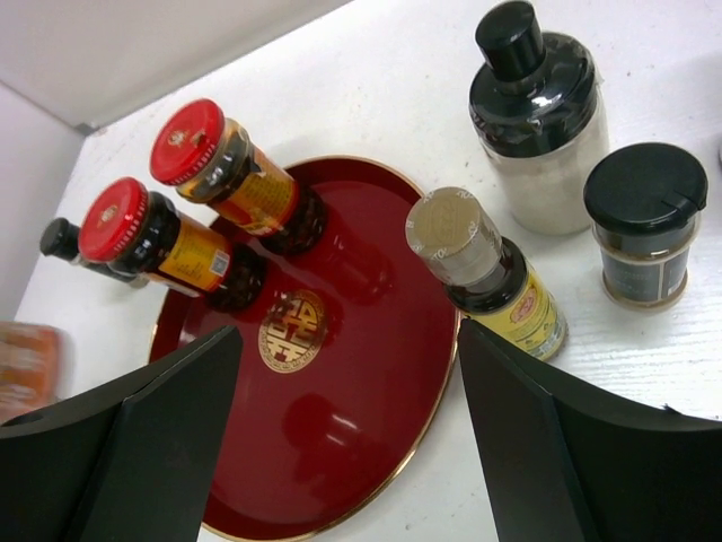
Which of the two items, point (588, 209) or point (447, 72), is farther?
point (447, 72)

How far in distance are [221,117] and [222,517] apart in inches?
11.01

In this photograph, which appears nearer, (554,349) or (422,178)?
(554,349)

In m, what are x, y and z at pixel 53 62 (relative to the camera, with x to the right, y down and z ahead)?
(-0.480, -0.329, 0.680)

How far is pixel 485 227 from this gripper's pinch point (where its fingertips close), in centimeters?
5.9

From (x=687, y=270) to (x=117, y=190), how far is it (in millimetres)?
369

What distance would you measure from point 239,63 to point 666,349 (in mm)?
579

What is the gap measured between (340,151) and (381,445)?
266 mm

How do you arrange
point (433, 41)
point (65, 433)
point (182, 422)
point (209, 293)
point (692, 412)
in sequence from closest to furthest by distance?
1. point (65, 433)
2. point (182, 422)
3. point (692, 412)
4. point (209, 293)
5. point (433, 41)

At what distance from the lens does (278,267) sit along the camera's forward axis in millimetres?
402

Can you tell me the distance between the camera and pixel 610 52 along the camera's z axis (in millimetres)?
316

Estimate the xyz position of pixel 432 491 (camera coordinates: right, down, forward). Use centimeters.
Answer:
(4.2, 13.1, 26.7)

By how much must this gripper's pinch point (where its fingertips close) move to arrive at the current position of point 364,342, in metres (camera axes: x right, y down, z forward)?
(0.006, 0.031, 0.177)

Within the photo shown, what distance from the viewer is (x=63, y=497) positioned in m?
0.063

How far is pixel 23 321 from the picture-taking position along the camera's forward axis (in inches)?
25.09

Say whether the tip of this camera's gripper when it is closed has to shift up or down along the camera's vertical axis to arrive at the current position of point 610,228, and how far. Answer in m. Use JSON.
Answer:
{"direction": "up", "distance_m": 0.037}

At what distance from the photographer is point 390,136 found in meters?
0.396

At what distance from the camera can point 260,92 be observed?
0.535 metres

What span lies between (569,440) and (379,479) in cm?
22.7

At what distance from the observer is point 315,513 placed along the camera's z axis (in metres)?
0.292

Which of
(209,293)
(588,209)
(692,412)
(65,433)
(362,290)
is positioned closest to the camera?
(65,433)

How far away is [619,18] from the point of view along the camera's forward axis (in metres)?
0.322

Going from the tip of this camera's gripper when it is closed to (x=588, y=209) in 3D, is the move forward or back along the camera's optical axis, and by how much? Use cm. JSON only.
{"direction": "forward", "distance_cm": 3.0}

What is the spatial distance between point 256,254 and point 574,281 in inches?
10.39

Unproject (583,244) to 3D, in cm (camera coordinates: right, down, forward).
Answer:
(13.8, -1.9, 27.6)

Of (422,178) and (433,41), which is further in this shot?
(433,41)

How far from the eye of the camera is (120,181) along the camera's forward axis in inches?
12.64
